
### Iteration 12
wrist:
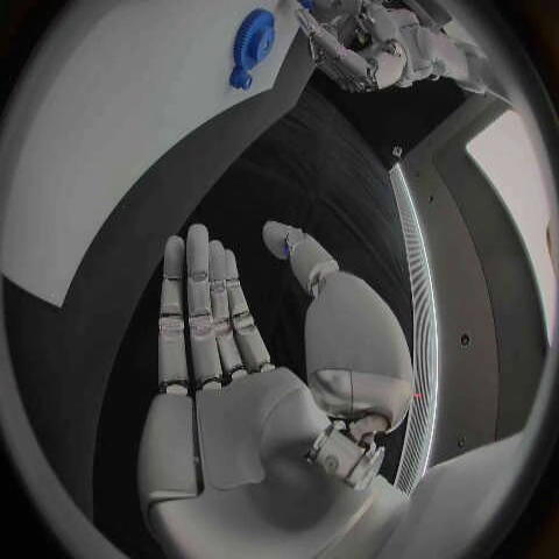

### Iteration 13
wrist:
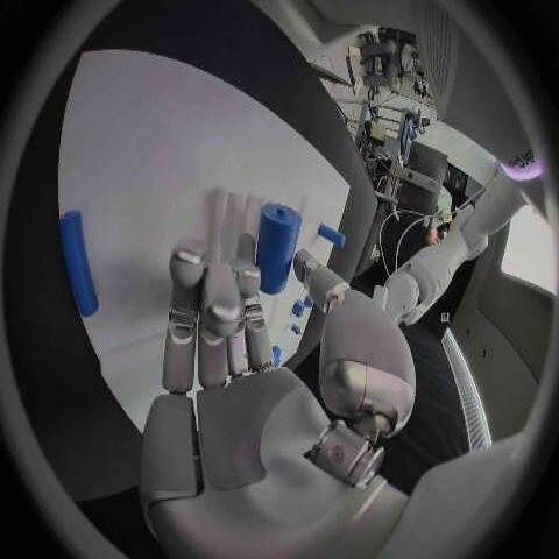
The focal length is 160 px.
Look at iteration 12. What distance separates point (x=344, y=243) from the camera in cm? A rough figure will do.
The depth of point (x=344, y=243) is 82 cm.
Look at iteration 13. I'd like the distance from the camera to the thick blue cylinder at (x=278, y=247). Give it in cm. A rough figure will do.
The camera is separated from the thick blue cylinder at (x=278, y=247) by 12 cm.
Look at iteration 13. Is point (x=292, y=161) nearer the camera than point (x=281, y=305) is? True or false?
True.
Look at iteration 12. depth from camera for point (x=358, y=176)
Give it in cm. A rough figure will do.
Along the camera's viewing axis, point (x=358, y=176) is 119 cm out.
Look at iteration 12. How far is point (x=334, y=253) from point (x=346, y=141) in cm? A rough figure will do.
From point (x=334, y=253) to point (x=346, y=141) it is 130 cm.
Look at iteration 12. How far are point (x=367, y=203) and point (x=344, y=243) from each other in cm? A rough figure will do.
Going straight from point (x=367, y=203) to point (x=344, y=243) covers 61 cm.
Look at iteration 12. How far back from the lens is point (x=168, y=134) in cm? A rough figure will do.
The picture puts point (x=168, y=134) at a depth of 9 cm.
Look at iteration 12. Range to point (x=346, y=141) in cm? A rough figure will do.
The range from the camera to point (x=346, y=141) is 133 cm.
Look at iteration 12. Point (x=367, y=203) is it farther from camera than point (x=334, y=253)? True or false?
True.
